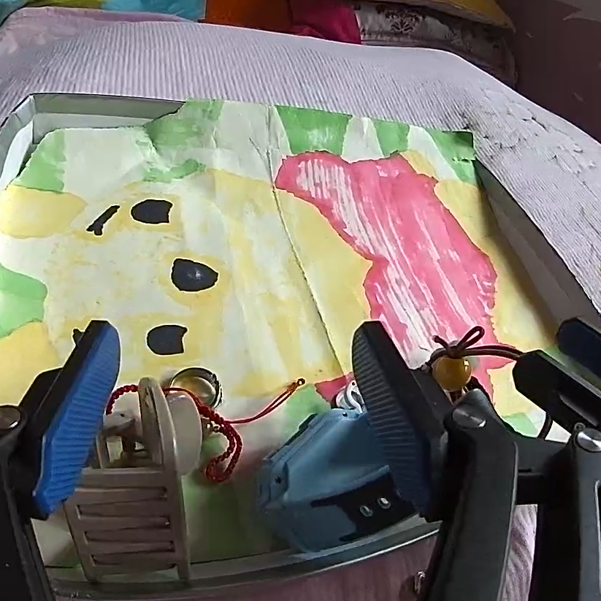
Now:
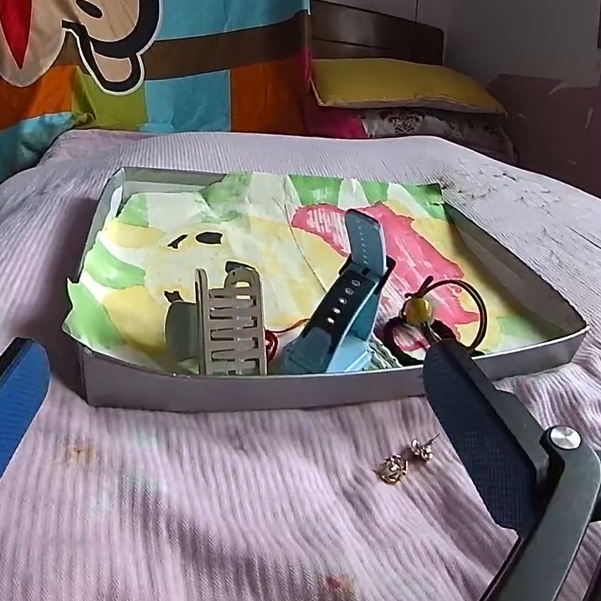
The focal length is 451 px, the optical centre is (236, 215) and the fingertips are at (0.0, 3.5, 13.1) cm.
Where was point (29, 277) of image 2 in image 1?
out of view
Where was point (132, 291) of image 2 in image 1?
[22, 337]
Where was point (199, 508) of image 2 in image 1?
out of view
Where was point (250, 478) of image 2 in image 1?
out of view
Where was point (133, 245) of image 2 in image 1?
[34, 233]
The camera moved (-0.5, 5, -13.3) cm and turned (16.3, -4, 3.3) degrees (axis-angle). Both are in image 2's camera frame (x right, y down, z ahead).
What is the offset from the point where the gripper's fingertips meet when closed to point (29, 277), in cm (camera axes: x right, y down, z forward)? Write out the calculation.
Match in image 1: out of view, so can't triangulate
Depth ≈ 25.7 cm
Right of the camera ≈ -12.8 cm
Down from the camera ≈ 3.9 cm
Offset = (right, down, depth) − fingertips = (-12.8, 3.9, 25.7) − (0.0, 3.5, 13.1) = (-12.8, 0.4, 12.6) cm
Between the fingers? no
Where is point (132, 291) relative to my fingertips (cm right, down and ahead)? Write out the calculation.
Match in image 1: (22, 337)
Lens distortion: significant, but it mostly cancels in the depth
Without the rotation = (22, 337) rotated by (-16.3, 4, -3.3) degrees = (46, 497)
Disparity in y = 497 − 291 = 206 px
Pixels from centre = 497 − 215 = 282 px
Depth = (focal length × move down − pixels from centre × move ahead) ÷ disparity = (451 × 5 − 282 × (-13.3)) ÷ 206 = (2255 − (-3750.6)) ÷ 206 = 6005.6 ÷ 206 = 29.2 cm
Right of the camera ≈ -6.9 cm
Down from the camera ≈ 5.1 cm
Offset = (right, down, depth) − fingertips = (-6.9, 5.1, 29.2) − (0.0, 3.5, 13.1) = (-6.9, 1.6, 16.1) cm
Between the fingers? no
